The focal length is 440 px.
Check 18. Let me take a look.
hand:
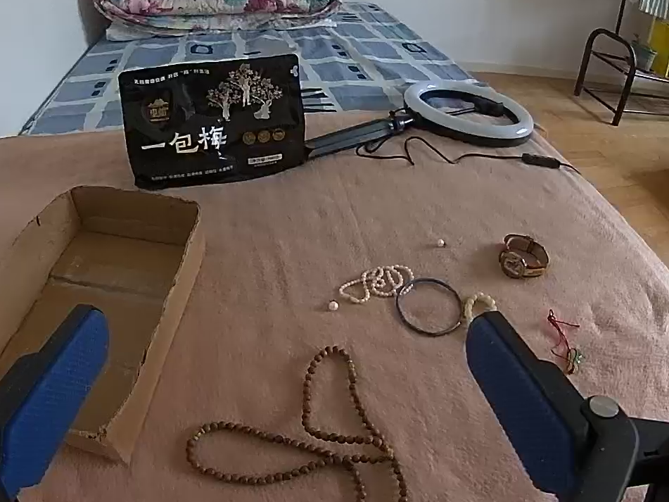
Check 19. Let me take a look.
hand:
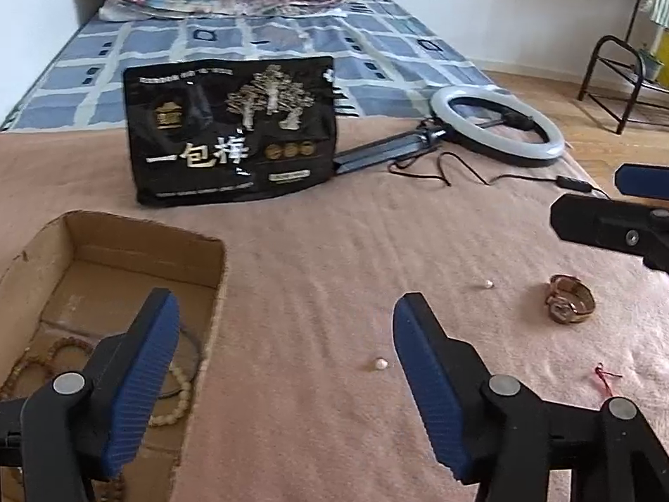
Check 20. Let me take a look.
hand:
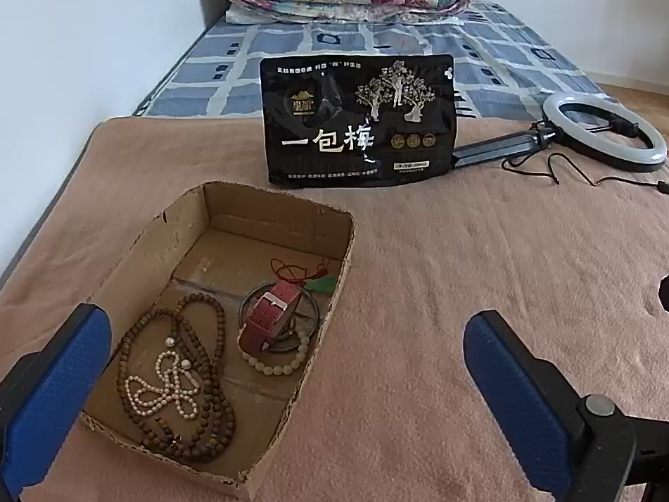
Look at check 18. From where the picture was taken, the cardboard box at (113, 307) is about 38.8 centimetres away.
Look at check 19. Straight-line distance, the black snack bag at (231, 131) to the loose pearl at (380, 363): 28.5 centimetres.
